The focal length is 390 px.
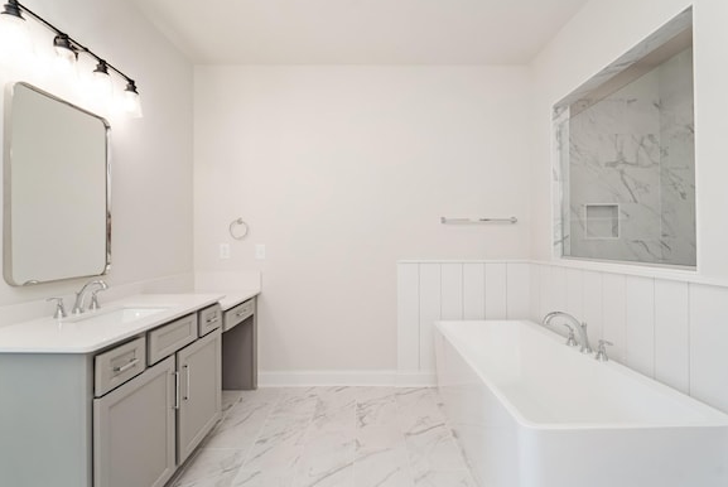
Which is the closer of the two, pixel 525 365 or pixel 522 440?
pixel 522 440

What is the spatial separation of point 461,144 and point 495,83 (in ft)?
1.82

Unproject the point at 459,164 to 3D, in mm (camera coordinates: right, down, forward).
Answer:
(775, -633, 3153)

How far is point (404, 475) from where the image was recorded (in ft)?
6.30

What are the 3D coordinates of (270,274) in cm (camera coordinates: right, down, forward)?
(-74, 25, 315)

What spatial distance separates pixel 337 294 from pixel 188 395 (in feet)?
4.66

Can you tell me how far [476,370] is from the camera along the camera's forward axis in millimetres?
1865

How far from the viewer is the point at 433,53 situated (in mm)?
2931

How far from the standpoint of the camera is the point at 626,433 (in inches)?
47.1

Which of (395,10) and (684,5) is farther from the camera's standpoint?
(395,10)

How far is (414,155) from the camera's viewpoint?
10.3 ft

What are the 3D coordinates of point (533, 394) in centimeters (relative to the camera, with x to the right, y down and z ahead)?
(105, 94, 239)

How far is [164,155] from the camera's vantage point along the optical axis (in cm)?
273

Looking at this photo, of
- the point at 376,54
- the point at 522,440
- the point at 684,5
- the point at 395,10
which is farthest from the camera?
the point at 376,54

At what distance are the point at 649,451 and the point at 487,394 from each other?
58 cm

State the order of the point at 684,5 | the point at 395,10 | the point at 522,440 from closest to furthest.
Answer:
the point at 522,440 → the point at 684,5 → the point at 395,10

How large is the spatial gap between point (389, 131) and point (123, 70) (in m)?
1.79

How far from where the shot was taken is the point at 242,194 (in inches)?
124

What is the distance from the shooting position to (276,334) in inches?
124

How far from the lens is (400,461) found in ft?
6.70

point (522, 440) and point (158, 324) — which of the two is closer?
point (522, 440)

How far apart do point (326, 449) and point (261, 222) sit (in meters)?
1.75

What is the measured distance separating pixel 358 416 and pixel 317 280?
3.57 ft
